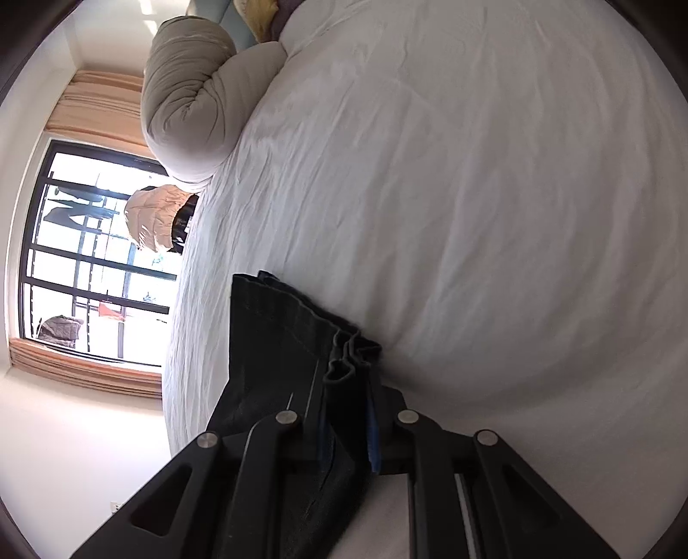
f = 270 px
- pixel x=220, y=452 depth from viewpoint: 6cm
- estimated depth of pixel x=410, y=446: 7cm
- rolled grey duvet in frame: Y
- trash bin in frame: N
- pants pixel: x=280, y=344
